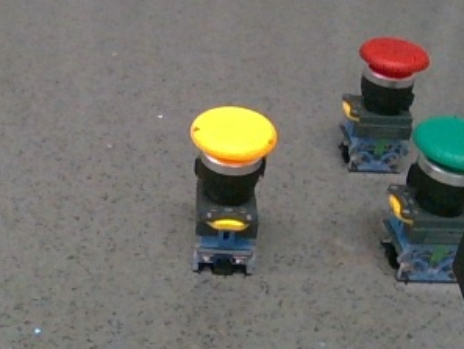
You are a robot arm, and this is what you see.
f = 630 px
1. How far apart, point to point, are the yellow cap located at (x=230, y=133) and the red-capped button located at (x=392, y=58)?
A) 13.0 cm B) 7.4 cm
A) 13.0 cm
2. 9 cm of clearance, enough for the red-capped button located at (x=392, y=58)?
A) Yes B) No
A) Yes
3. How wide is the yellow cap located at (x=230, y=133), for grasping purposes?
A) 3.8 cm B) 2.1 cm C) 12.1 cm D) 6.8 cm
A) 3.8 cm
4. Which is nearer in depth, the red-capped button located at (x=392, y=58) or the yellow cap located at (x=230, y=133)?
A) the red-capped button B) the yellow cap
B) the yellow cap
